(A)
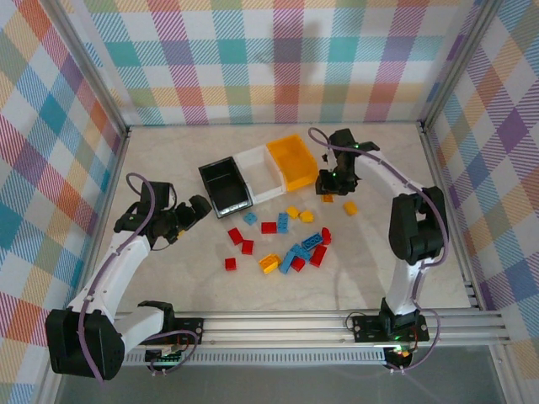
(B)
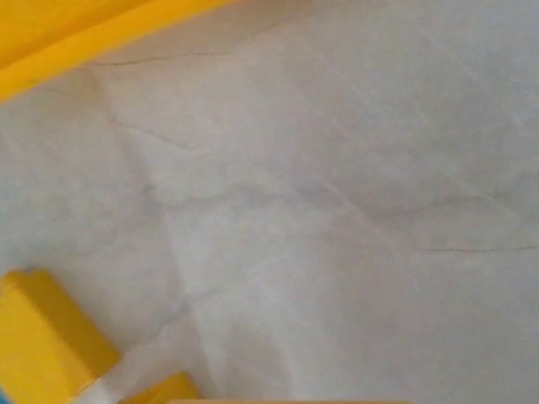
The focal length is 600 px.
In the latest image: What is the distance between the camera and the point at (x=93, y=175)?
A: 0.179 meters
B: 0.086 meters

A

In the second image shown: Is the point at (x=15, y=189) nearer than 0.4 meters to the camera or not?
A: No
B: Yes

B

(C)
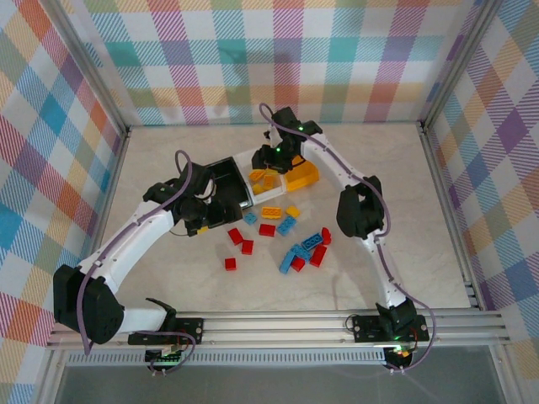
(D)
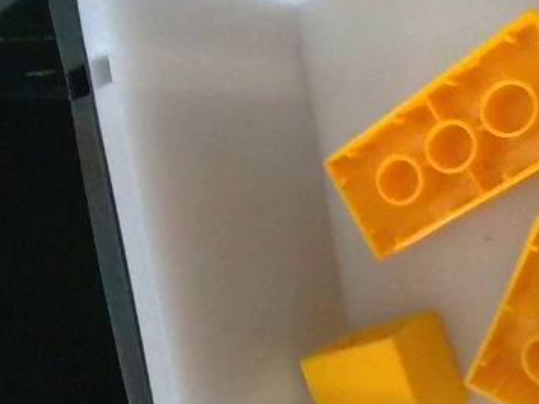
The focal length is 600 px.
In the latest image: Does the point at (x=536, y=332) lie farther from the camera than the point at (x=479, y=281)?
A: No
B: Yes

A

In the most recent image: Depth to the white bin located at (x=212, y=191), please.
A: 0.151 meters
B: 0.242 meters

A

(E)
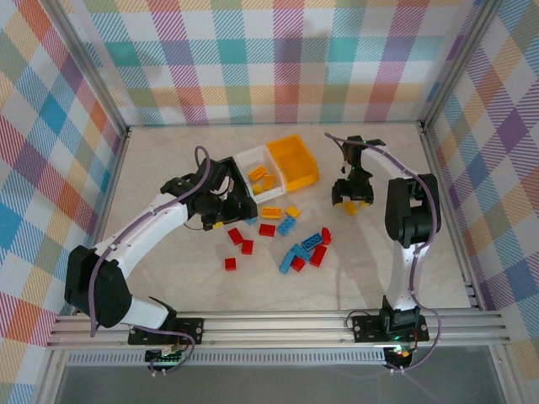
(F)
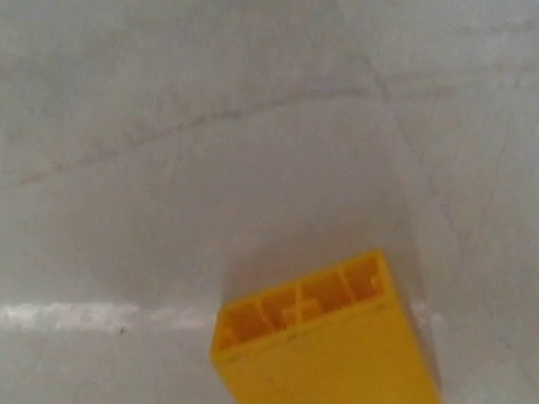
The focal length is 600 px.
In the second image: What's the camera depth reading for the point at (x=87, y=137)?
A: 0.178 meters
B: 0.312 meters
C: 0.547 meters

A

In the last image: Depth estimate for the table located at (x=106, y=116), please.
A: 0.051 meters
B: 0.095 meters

B

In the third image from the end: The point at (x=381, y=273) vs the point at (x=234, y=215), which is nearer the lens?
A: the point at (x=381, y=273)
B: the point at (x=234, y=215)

B

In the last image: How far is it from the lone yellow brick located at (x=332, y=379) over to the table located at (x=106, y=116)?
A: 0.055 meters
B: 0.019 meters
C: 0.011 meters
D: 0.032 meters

A

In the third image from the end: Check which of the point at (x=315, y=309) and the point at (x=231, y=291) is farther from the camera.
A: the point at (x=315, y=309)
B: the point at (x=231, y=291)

A

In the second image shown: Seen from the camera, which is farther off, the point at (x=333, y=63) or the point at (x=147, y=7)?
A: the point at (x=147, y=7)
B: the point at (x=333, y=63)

B

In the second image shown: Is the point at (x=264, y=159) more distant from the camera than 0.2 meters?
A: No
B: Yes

A

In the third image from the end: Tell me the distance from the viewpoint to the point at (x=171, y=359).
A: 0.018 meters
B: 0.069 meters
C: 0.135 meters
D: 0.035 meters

C

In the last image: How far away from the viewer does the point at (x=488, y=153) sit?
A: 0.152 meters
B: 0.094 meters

B

